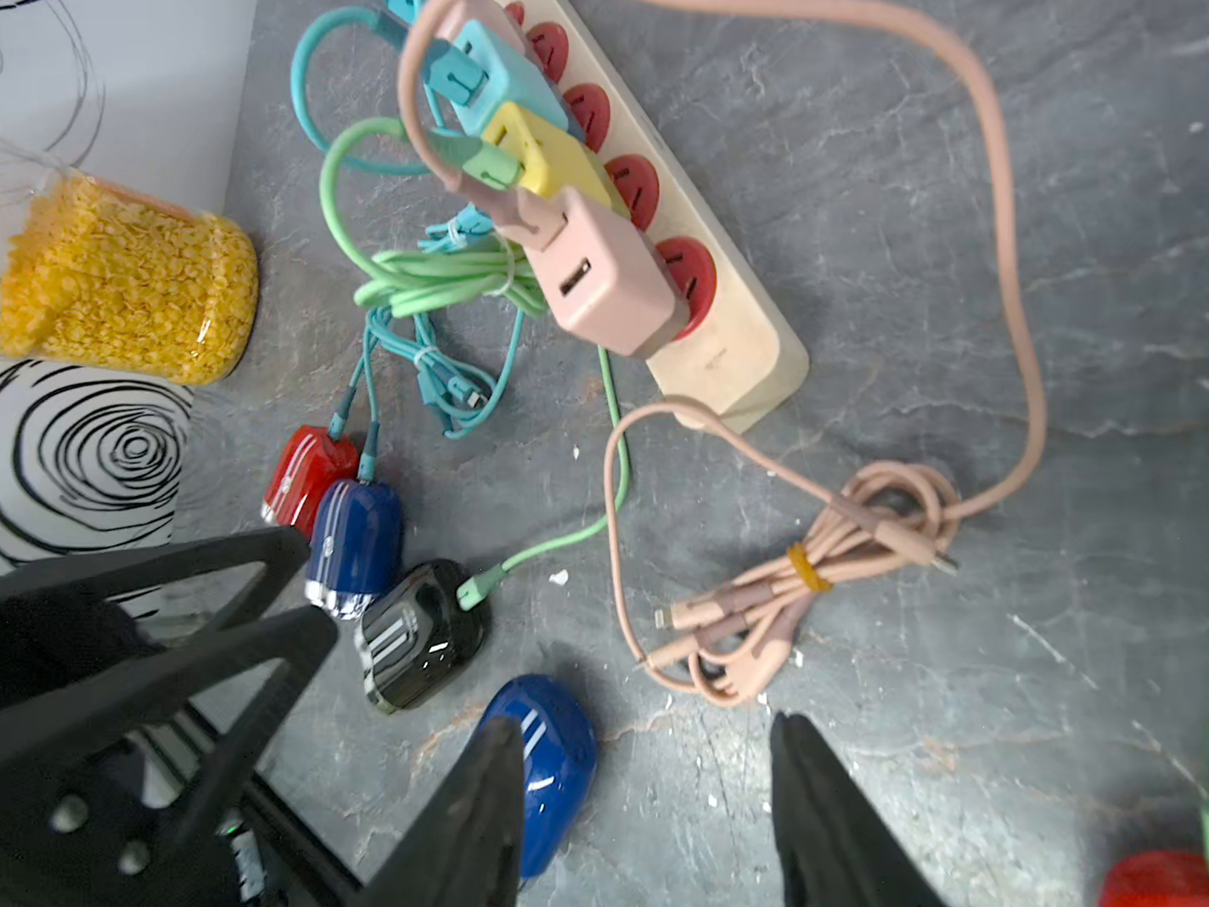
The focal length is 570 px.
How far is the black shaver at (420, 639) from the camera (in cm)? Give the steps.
Physical size: about 5.1 cm
Edges: (382, 596), (452, 675)
Size in the image = sqrt((452 - 382)^2 + (675 - 596)^2) = 106 px
Distance from the camera = focal length * physical size / size in the image = 570 * 5.1 / 106 = 27.4 cm
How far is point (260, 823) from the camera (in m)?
0.37
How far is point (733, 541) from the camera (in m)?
0.22
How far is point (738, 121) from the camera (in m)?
0.24
